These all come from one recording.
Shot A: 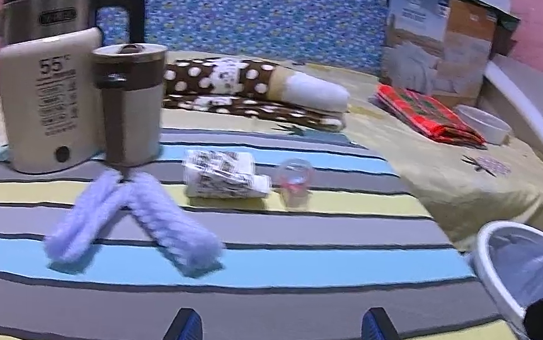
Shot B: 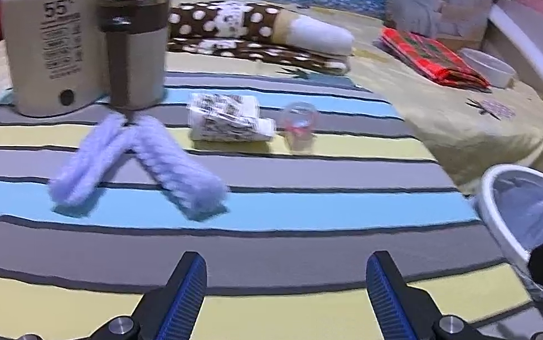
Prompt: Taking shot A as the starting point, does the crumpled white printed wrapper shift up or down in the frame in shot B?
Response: Up.

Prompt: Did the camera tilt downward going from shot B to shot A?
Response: No.

